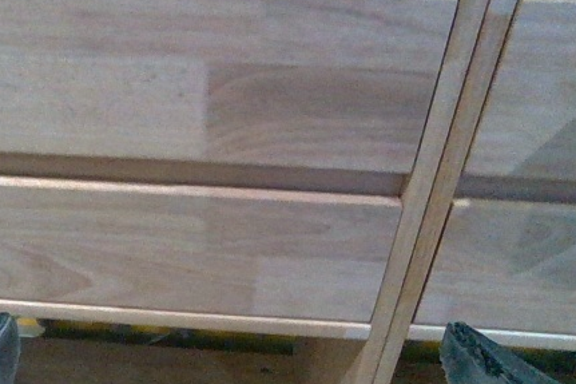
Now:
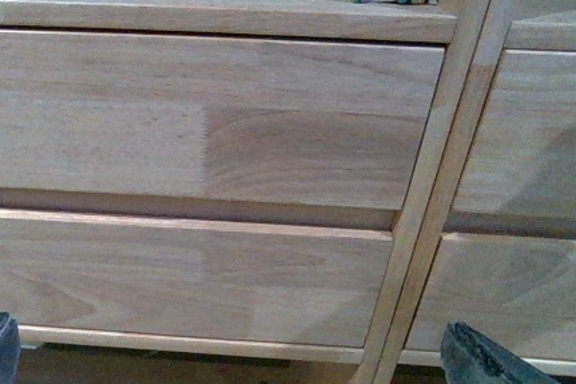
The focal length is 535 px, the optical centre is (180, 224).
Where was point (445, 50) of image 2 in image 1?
out of view
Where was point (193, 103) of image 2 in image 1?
[193, 58]
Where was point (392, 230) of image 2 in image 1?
[401, 196]
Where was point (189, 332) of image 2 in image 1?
[189, 306]
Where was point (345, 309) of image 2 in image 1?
[352, 281]
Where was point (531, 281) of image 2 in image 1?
[545, 250]
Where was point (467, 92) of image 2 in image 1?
[480, 45]
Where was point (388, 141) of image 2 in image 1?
[397, 98]
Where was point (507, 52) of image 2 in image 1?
[523, 1]
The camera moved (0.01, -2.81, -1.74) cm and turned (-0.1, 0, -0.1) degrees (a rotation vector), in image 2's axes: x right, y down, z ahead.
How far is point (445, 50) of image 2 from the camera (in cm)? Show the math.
Same point in image 1: out of view, so can't triangulate
Estimated depth ≈ 36.4 cm
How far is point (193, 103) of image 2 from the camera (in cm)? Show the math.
Same point in image 1: (193, 58)
Lens distortion: small
With the camera's turn undone = (193, 58) rotated by (0.1, 0, 0.1) degrees = (193, 57)
Disparity in y = 57 − 103 = -46 px
Pixels from centre = 57 − 224 = -167 px
Depth = (focal length × move down − pixels from centre × move ahead) ÷ disparity = (535 × (-2.81) − (-167) × (-1.74)) ÷ (-46) = (-1503.35 − 290.58) ÷ (-46) = -1793.93 ÷ (-46) = 39.0 cm
